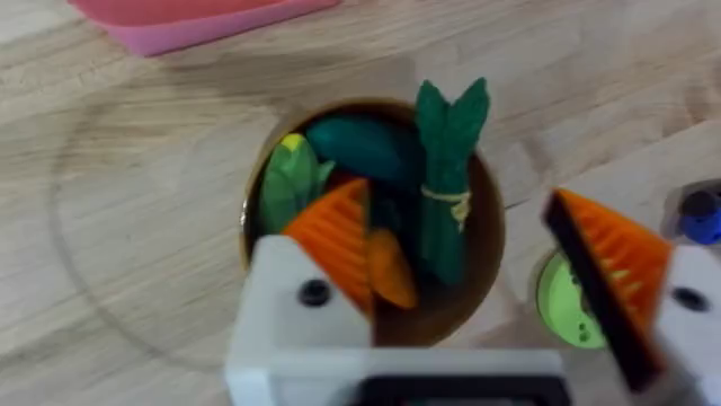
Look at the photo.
**Less than 320 mm between the lens and the carrot @ [392, 271]?
A) Yes
B) No**
A)

**How far does the camera sit from the pink pouch @ [193, 17]?
A) 129 mm
B) 255 mm
C) 502 mm**
B)

**When you look at this photo, can you tell me which of the two, the bucket @ [484, 259] or point [135, 232], is positioned farther away from the camera that took it?
A) point [135, 232]
B) the bucket @ [484, 259]**
A)

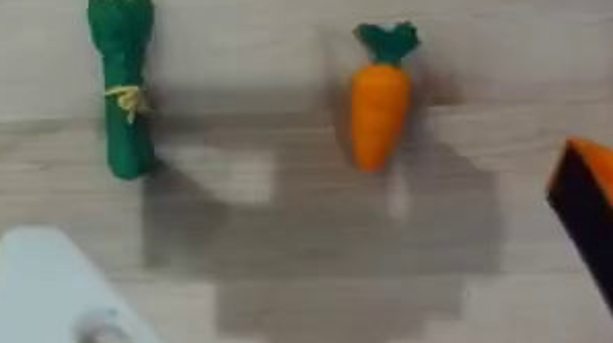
**Less than 230 mm between the lens and point [107, 118]?
A) Yes
B) No**
B)

**How far does the camera sit from point [149, 206]?
A) 886 mm
B) 400 mm
C) 1317 mm
D) 595 mm**
B)

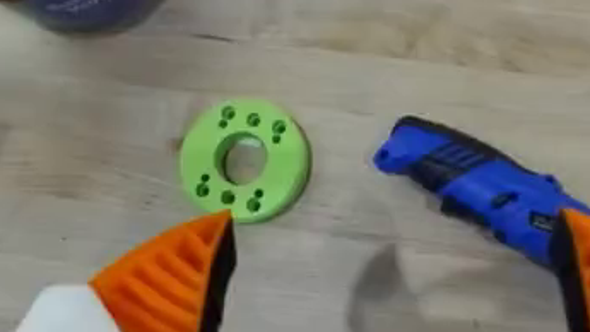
**Less than 500 mm between the lens and the blue screwdriver @ [503, 192]?
A) No
B) Yes**
B)

**How far does the camera sit from the green disc @ [241, 158]?
A) 177 mm
B) 467 mm
C) 109 mm
D) 287 mm**
B)

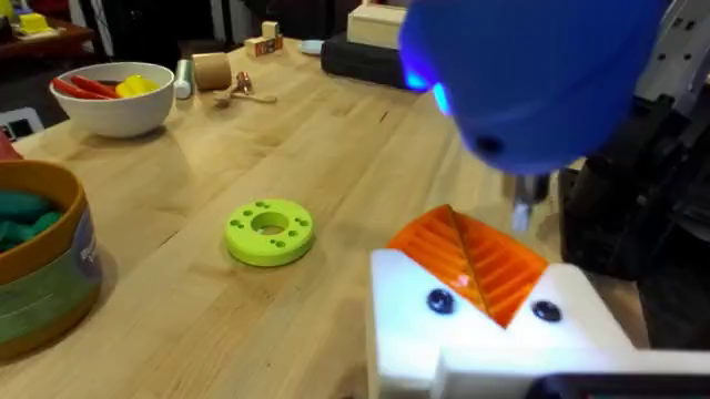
**Less than 200 mm between the lens and the green disc @ [270, 231]?
A) No
B) Yes**
A)

**How far does the camera sit from point [73, 283]?
A) 300 mm
B) 80 mm
C) 155 mm
D) 41 mm**
A)

